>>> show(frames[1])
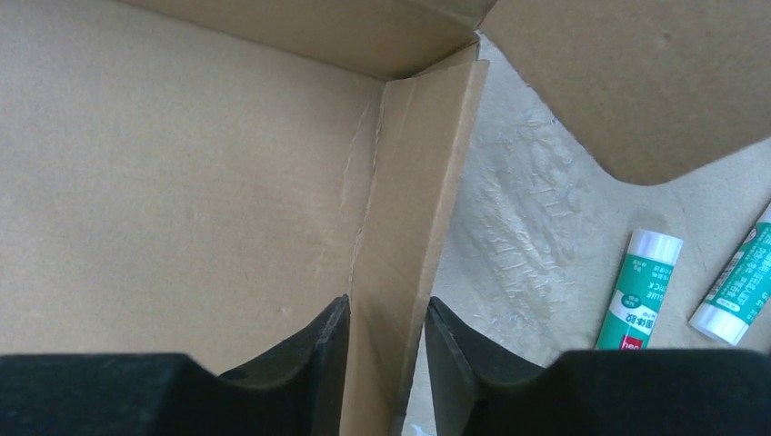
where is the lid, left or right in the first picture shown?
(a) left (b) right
b
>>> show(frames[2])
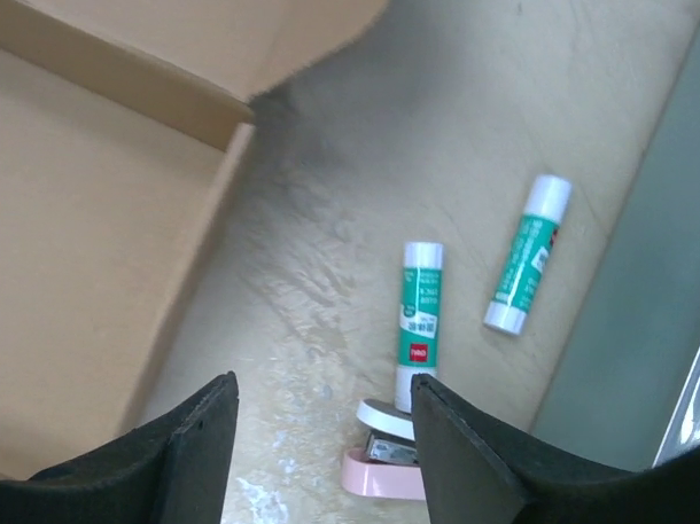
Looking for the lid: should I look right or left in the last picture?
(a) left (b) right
a
